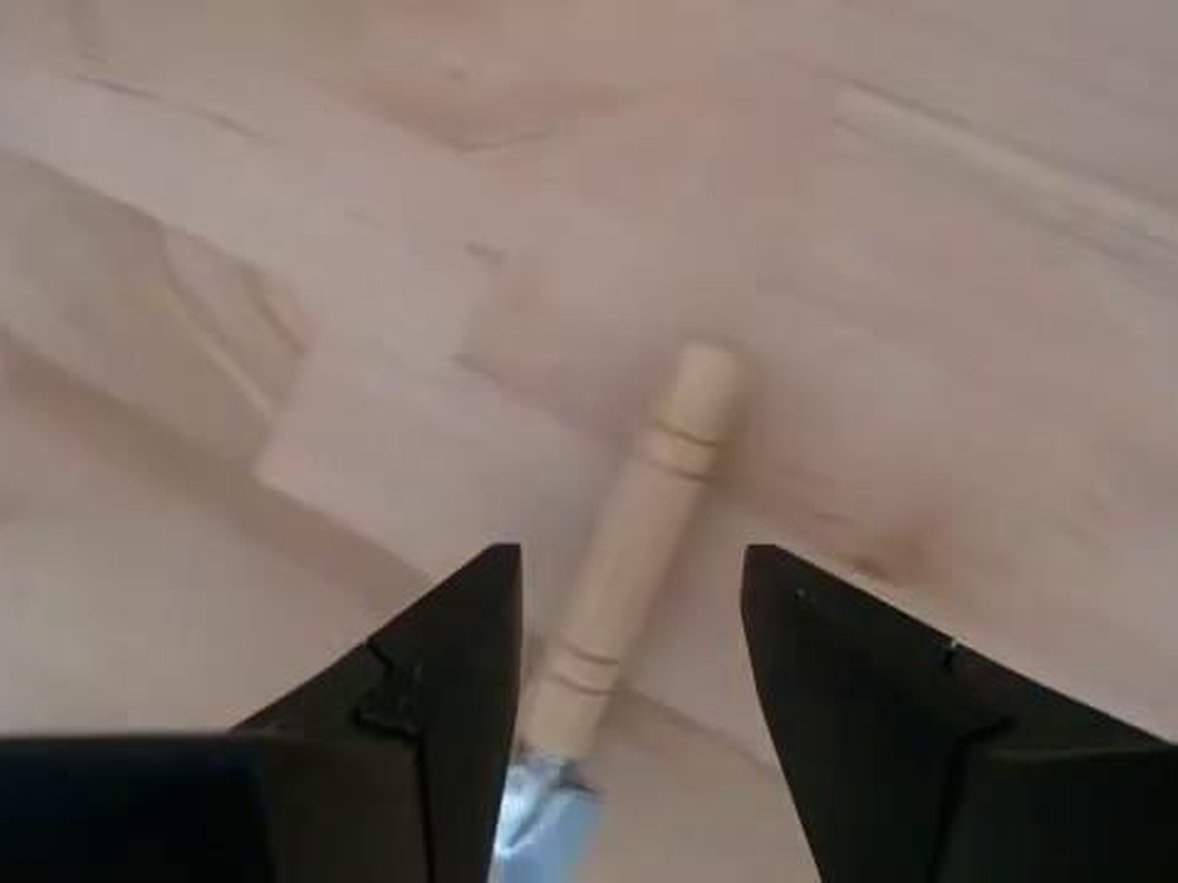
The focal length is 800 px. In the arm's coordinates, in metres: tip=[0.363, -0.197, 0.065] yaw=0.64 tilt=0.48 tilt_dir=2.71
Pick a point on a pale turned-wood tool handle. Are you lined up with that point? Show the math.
Pale turned-wood tool handle: at (649, 506)
Going straight down, the gripper lands at: (689, 557)
Offset right in the picture ≈ -0.007 m
Offset up in the picture ≈ 0.011 m
Picture right, in the arm's axes = (cos(yaw), sin(yaw)) = (cos(0.64), sin(0.64)) = (0.802, 0.597)
Picture up, in the arm's axes = (-sin(yaw), cos(yaw)) = (-0.597, 0.802)
Move = offset right × picture right + offset up × picture up = -0.007 × (0.802, 0.597) + 0.011 × (-0.597, 0.802) = (-0.012, 0.005) m
New position = tip + move = (0.363, -0.197) + (-0.012, 0.005) = (0.351, -0.192) m
Length of the move = √((-0.012)² + 0.005²) = 0.013 m
Lined up (within 0.02 m)? 0.013 < 0.02, so yes
